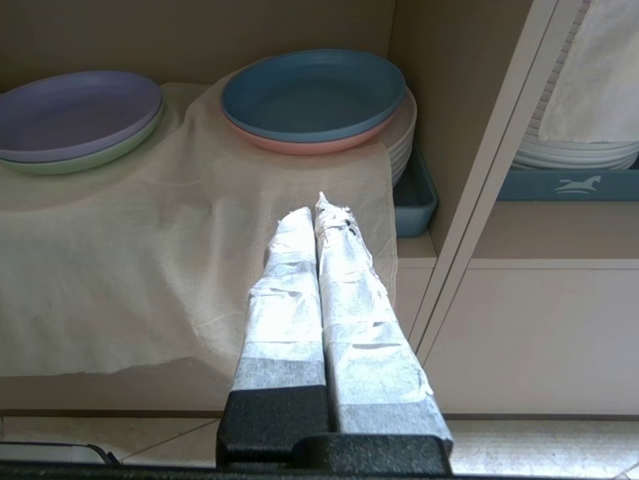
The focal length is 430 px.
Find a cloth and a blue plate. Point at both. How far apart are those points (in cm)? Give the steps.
Cloth: at (80, 272), depth ~ 41.2 cm
Blue plate: at (313, 95), depth ~ 50.1 cm
Offset in the image plane ~ 30.7 cm
Depth offset = 50.1 - 41.2 = 8.9 cm
Distance = sqrt(offset in the image plane**2 + depth offset**2) = sqrt(30.7**2 + 8.9**2) = 32.0 cm
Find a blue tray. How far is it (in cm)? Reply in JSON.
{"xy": [414, 194], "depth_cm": 45.1}
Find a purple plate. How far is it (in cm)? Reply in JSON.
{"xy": [71, 114], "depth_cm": 49.7}
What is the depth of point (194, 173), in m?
0.426
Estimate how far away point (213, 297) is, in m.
0.427
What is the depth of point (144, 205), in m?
0.397
